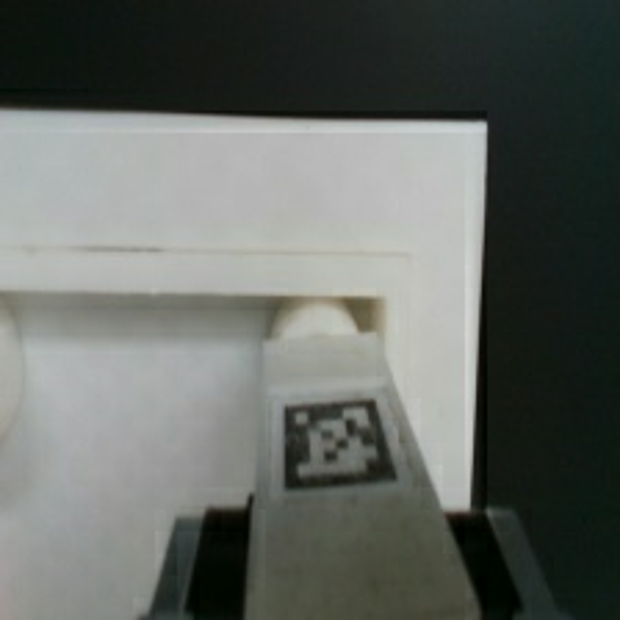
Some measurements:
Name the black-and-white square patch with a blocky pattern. A fiducial marker tag
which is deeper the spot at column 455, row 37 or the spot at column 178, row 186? The spot at column 455, row 37
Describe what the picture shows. A gray gripper finger with a square marker on it reaches over the corner of a white, rimmed, tray-like surface, partly covering a rounded white object, against a dark background.
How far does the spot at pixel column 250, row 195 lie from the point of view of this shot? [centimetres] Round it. 12 centimeters
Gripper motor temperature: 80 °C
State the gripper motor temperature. 80 °C
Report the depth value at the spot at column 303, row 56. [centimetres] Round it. 14 centimeters
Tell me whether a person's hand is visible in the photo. No, none is visible.
